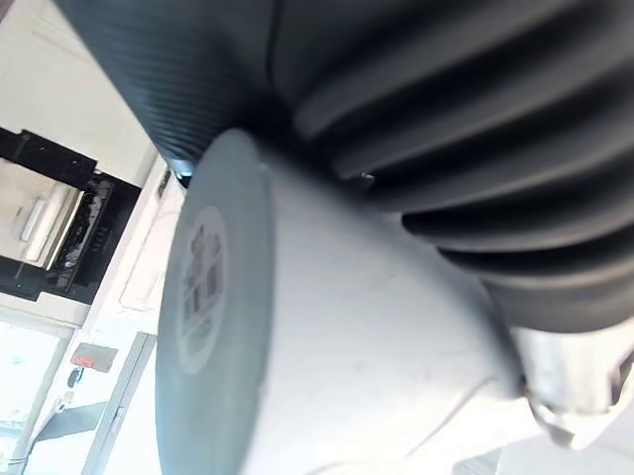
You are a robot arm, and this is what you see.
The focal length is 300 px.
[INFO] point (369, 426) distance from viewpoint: 0.06 m
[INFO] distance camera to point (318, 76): 0.06 m
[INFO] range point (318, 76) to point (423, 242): 0.04 m
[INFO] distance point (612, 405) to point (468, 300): 0.05 m
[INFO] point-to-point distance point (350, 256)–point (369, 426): 0.04 m
